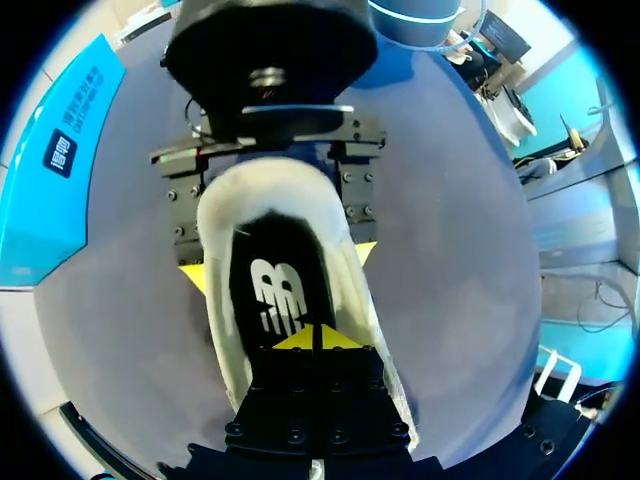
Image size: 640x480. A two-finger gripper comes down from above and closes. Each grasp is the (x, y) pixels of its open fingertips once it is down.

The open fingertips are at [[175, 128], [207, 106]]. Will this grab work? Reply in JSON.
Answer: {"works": true}

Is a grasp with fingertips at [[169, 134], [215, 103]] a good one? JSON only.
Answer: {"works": true}

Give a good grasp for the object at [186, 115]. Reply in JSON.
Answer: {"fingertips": [[177, 125], [204, 106]]}

